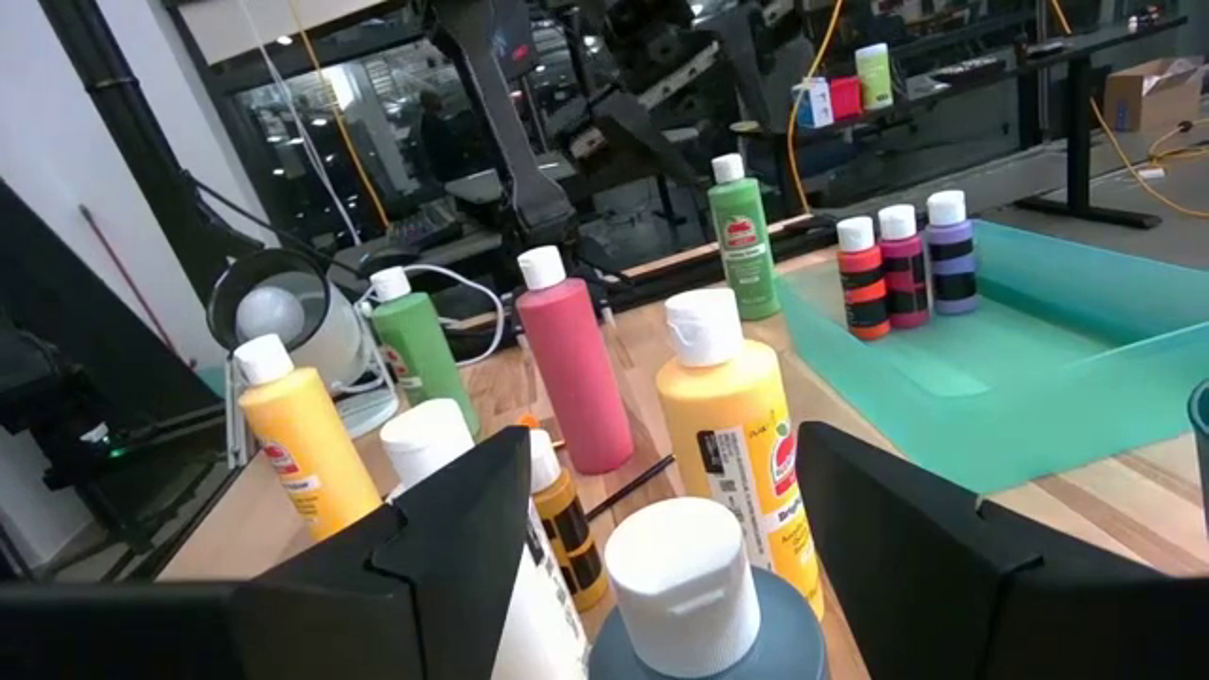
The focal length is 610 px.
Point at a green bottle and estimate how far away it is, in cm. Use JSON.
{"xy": [418, 352], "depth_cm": 51.0}
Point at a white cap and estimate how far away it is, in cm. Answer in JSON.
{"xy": [677, 567], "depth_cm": 12.4}
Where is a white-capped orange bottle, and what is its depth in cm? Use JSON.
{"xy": [308, 450], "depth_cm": 38.5}
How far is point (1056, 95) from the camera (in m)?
3.559
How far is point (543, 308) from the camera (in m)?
0.394
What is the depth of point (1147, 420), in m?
0.316
